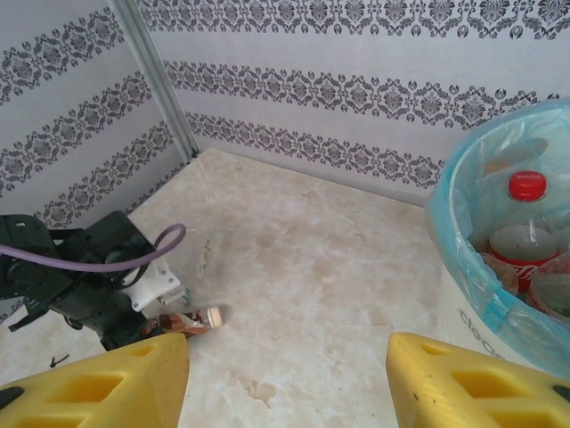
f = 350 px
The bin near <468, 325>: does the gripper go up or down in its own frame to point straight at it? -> down
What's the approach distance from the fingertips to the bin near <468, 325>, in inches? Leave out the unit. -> 5.3
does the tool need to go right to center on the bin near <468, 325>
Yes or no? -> Yes
